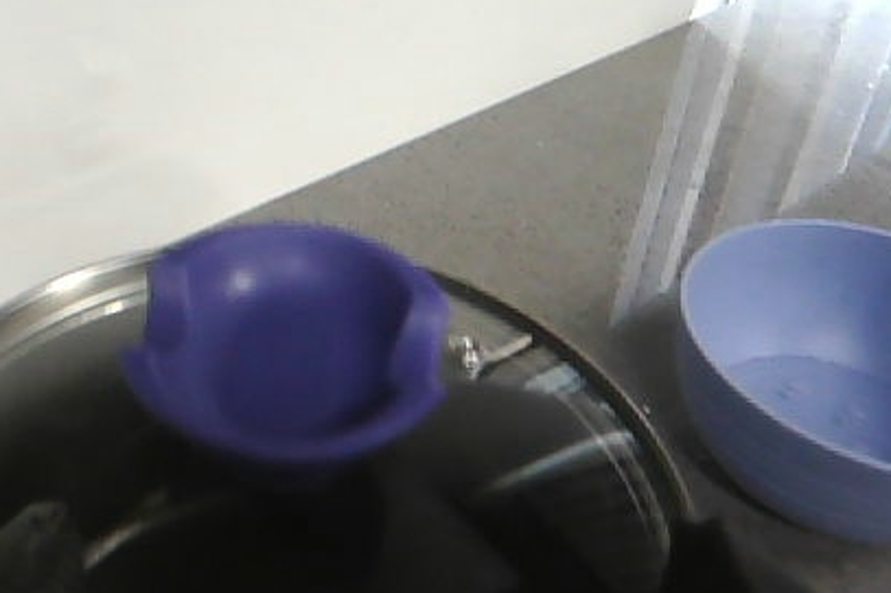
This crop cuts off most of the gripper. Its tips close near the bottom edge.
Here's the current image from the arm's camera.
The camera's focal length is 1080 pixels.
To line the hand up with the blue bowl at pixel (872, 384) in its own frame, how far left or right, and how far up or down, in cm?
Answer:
22 right, 13 down
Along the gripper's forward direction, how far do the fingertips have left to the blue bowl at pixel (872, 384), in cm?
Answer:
32
